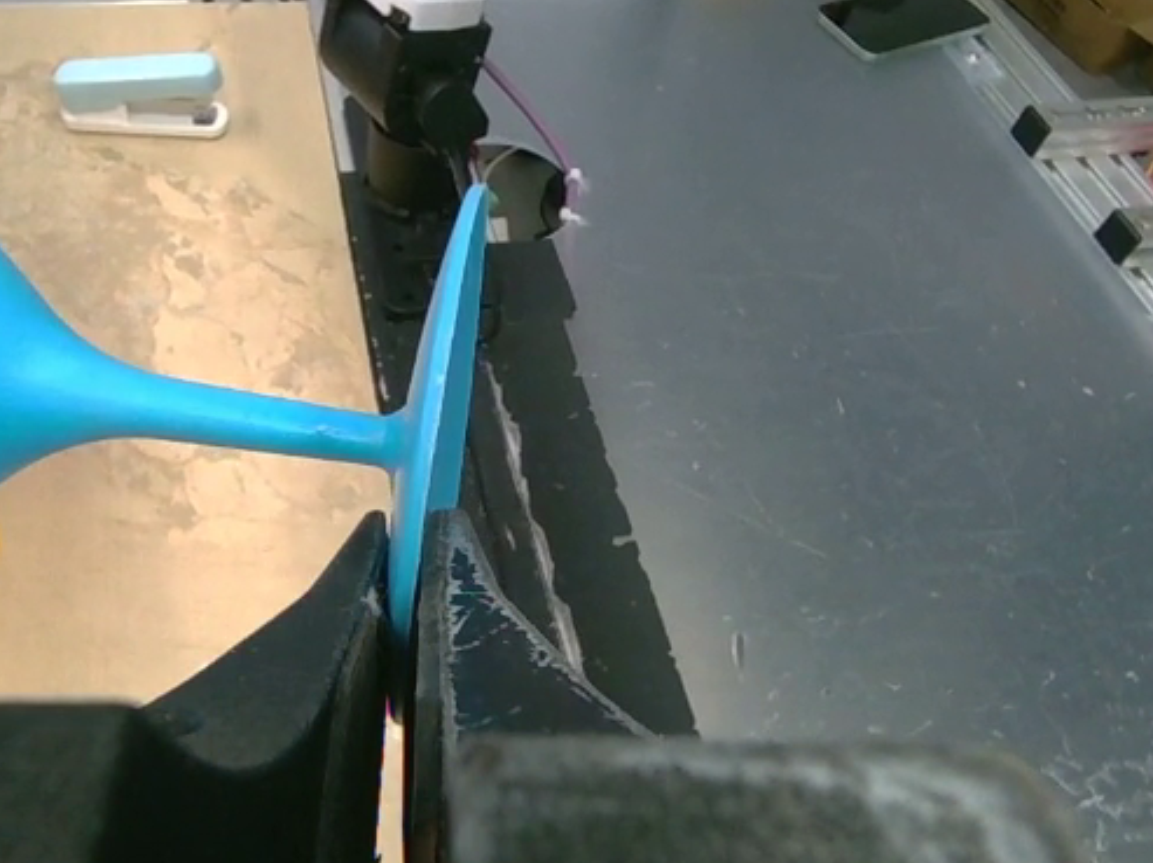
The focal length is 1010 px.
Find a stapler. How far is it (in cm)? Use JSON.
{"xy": [127, 92], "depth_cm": 63.9}
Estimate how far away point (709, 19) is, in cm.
81.0
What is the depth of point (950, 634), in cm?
49.1
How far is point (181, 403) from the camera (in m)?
0.14
